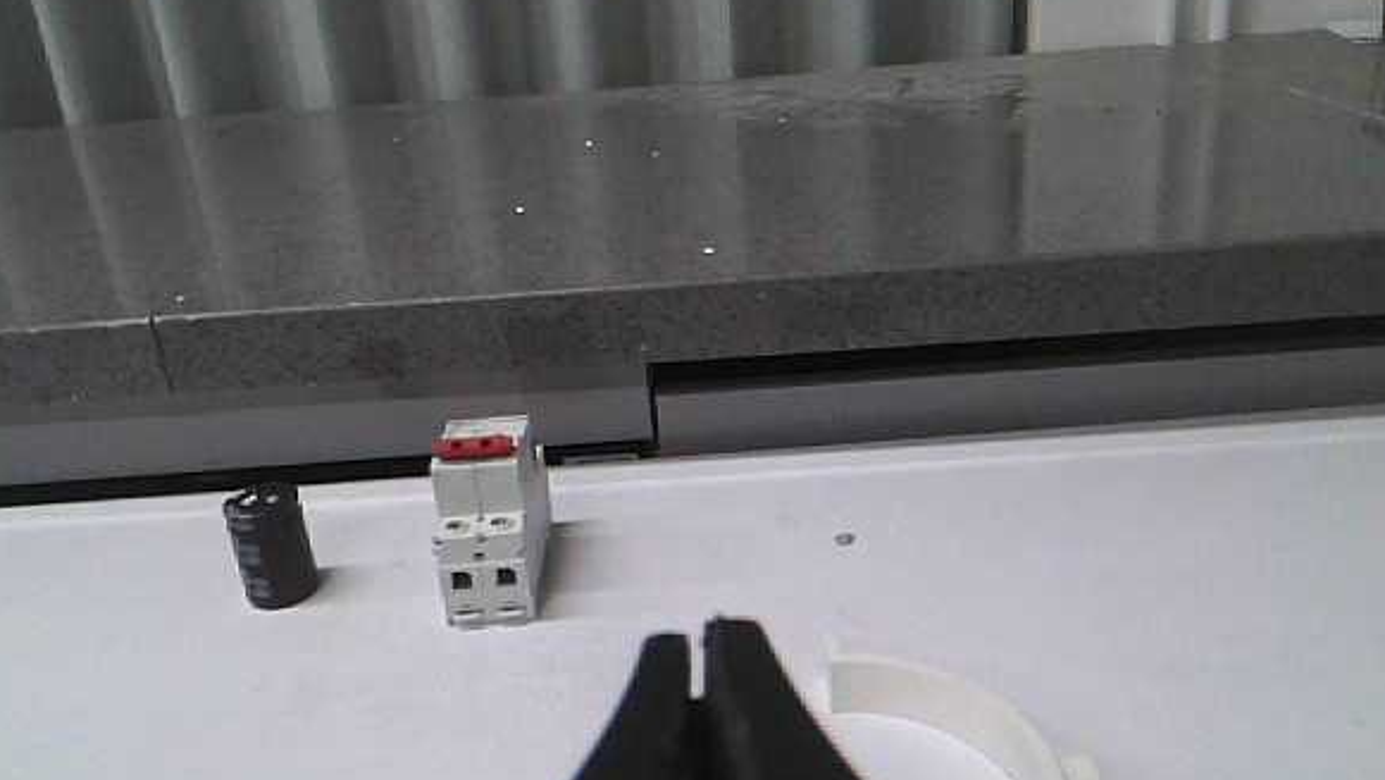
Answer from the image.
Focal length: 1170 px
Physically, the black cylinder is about 0.052 meters in length.
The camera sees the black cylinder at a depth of 0.482 meters.
